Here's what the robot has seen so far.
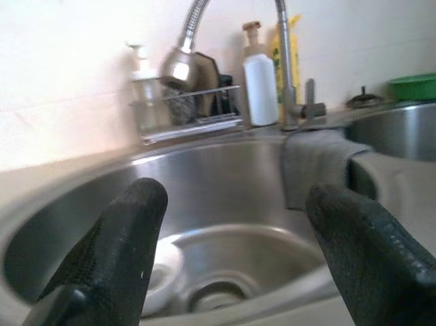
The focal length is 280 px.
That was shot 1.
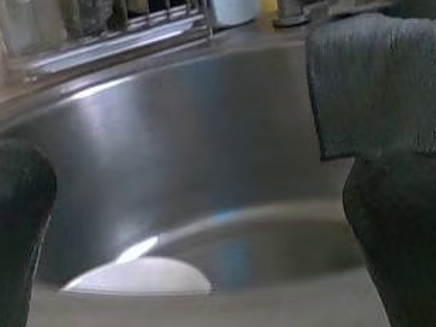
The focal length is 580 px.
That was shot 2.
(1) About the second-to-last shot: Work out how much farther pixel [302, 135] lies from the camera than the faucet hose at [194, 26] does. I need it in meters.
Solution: 0.101 m.
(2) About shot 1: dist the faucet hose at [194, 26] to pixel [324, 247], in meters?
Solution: 0.302 m.
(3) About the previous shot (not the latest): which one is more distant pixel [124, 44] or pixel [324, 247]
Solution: Pixel [124, 44].
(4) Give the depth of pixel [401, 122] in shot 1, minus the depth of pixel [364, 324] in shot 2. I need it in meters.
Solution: 0.403 m.
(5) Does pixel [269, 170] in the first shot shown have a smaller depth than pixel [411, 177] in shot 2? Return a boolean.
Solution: False
